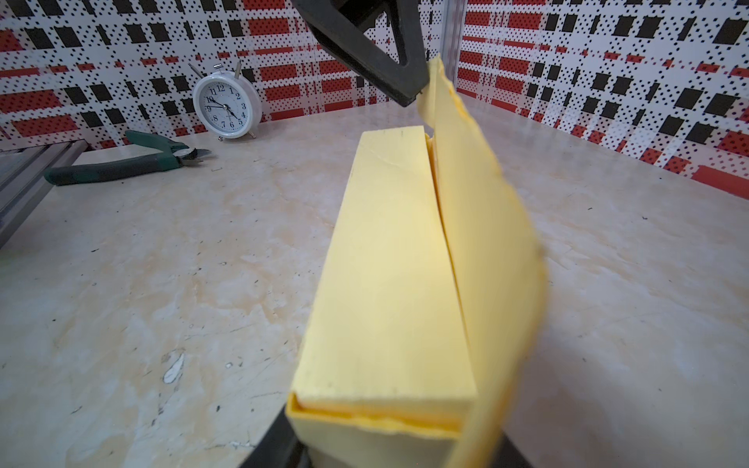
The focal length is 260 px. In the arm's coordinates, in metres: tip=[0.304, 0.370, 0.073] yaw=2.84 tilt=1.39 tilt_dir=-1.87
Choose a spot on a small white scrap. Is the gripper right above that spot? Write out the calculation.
Small white scrap: at (173, 373)
Spot straight below the gripper: (376, 378)
Error right in the image ≈ -0.124 m
Error up in the image ≈ 0.034 m
Image right, in the arm's axes = (cos(yaw), sin(yaw)) = (cos(2.84), sin(2.84)) = (-0.955, 0.297)
Image up, in the arm's axes = (-sin(yaw), cos(yaw)) = (-0.297, -0.955)
Move = error right × image right + error up × image up = -0.124 × (-0.955, 0.297) + 0.034 × (-0.297, -0.955) = (0.108, -0.069) m
Goal = tip + move = (0.304, 0.370) + (0.108, -0.069) = (0.412, 0.301) m
Length of the move = √(0.108² + (-0.069)²) = 0.128 m
Lined up (within 0.02 m)? 0.128 ≥ 0.02, so no
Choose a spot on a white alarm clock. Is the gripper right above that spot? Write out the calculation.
White alarm clock: at (224, 96)
Spot straight below the gripper: (376, 378)
Error right in the image ≈ -0.225 m
Error up in the image ≈ 0.375 m
Image right, in the arm's axes = (cos(yaw), sin(yaw)) = (cos(2.84), sin(2.84)) = (-0.955, 0.297)
Image up, in the arm's axes = (-sin(yaw), cos(yaw)) = (-0.297, -0.955)
Move = error right × image right + error up × image up = -0.225 × (-0.955, 0.297) + 0.375 × (-0.297, -0.955) = (0.103, -0.425) m
Goal = tip + move = (0.304, 0.370) + (0.103, -0.425) = (0.407, -0.055) m
Length of the move = √(0.103² + (-0.425)²) = 0.437 m
Lined up (within 0.02 m)? 0.437 ≥ 0.02, so no
